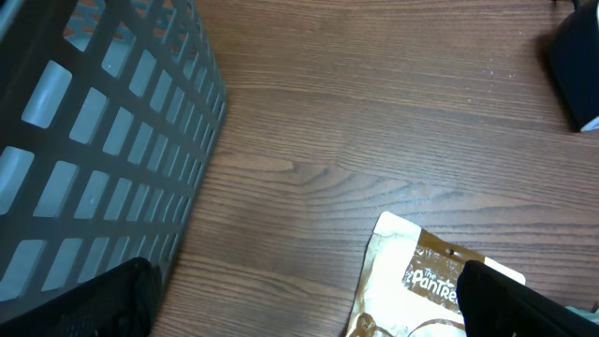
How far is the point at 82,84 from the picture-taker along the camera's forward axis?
0.142 meters

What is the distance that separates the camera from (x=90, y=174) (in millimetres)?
161

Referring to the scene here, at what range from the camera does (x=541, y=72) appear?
35.1 cm

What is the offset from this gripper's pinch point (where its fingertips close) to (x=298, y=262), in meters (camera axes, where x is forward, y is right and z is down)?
(0.230, -0.001, 0.066)

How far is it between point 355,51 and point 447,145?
159 millimetres

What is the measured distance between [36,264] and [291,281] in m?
0.226

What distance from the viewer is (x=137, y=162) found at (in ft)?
0.664

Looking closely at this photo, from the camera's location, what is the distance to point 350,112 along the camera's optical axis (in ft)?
1.177

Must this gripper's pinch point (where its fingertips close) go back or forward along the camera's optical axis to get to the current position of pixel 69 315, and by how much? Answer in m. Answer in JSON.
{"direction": "back", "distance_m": 0.032}

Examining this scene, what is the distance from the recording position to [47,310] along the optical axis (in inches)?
2.44

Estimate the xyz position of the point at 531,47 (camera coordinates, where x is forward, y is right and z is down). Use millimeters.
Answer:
(359, 275, -146)

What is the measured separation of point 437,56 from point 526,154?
5.92 inches

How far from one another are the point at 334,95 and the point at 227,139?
0.138 metres

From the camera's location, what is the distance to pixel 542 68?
0.352 m

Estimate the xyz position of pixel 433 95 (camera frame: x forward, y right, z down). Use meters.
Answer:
(0.355, 0.156, -0.086)

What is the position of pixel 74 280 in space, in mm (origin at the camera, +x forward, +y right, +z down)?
(170, -128, 63)

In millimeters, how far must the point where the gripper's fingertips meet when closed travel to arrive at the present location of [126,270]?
49

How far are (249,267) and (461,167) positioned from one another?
257mm

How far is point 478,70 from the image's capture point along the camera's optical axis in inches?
14.08

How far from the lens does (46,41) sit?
0.121 metres

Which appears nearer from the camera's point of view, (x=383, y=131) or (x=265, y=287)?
(x=265, y=287)

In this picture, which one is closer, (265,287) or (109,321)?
(109,321)

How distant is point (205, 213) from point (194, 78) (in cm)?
15.7

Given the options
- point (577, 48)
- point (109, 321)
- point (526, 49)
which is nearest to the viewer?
point (109, 321)

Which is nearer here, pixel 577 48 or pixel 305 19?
pixel 577 48

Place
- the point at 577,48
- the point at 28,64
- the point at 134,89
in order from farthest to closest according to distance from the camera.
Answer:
the point at 577,48 → the point at 134,89 → the point at 28,64

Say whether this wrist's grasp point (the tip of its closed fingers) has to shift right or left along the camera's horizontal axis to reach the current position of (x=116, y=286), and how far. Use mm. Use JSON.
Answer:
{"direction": "left", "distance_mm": 46}
